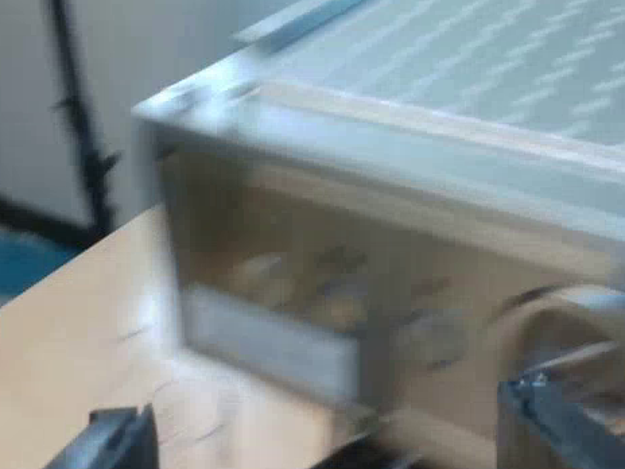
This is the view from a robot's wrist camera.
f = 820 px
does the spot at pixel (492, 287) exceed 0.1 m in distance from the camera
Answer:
Yes.
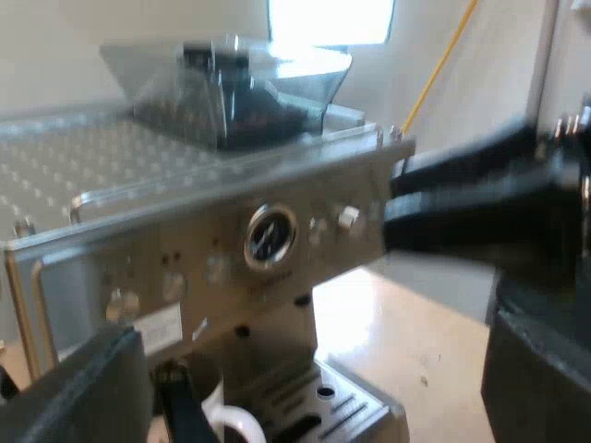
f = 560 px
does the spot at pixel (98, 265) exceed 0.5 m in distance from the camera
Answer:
No.
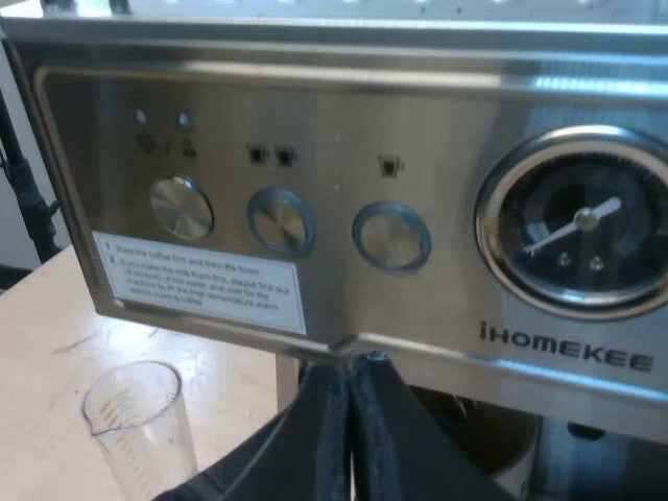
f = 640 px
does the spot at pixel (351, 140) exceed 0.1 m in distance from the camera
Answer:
Yes.
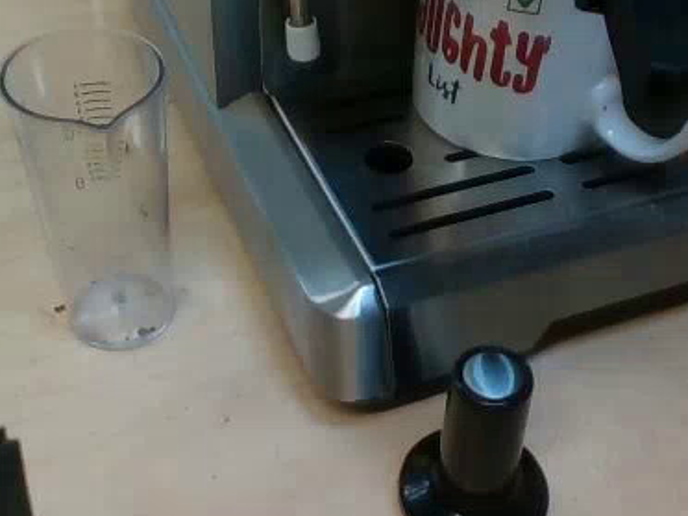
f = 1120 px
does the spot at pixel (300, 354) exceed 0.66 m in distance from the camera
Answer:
No.
